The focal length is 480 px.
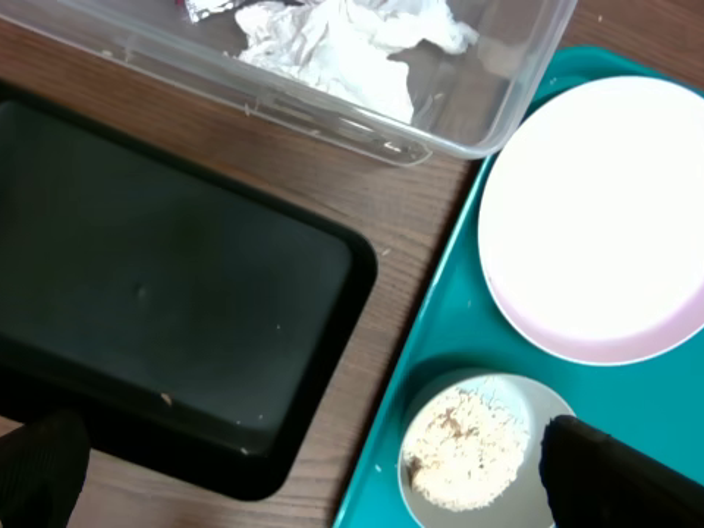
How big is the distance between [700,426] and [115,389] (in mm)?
428

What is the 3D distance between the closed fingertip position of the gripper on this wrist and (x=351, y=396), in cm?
25.2

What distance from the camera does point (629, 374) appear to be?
359 millimetres

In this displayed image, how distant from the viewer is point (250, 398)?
328 millimetres

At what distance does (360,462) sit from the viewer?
0.336 metres

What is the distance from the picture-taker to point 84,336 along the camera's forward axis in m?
0.307

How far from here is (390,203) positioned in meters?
0.323

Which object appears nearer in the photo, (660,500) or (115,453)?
(660,500)

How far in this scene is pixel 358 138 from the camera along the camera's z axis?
1.024 ft

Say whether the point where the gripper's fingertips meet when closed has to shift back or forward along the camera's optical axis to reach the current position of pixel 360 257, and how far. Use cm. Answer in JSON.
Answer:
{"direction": "forward", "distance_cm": 22.5}

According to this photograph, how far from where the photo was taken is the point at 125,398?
0.317 m

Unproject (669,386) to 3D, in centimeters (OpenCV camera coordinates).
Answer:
(23.2, 9.0, 36.4)

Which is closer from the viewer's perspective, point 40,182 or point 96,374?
point 40,182

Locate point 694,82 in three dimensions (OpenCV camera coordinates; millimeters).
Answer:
(232, -123, 339)

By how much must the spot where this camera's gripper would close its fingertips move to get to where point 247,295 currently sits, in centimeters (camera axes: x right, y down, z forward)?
(-6.3, -1.3, 22.3)

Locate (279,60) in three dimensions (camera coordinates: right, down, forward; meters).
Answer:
(-0.042, -0.115, 0.268)

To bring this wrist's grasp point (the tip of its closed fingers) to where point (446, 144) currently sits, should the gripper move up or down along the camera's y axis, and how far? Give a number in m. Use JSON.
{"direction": "up", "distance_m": 0.087}

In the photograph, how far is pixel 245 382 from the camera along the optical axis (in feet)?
1.070

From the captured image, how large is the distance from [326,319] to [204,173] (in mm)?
126

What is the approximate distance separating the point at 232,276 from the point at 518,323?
0.194 m

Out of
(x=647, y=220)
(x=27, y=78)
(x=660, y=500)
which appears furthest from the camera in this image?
(x=647, y=220)

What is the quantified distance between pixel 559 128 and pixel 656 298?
140 mm

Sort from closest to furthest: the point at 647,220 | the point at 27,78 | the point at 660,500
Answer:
the point at 660,500 < the point at 27,78 < the point at 647,220

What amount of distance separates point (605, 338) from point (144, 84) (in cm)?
35.4

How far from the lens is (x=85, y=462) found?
92mm

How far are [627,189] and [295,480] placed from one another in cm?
30.7

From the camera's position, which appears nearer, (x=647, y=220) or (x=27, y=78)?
(x=27, y=78)
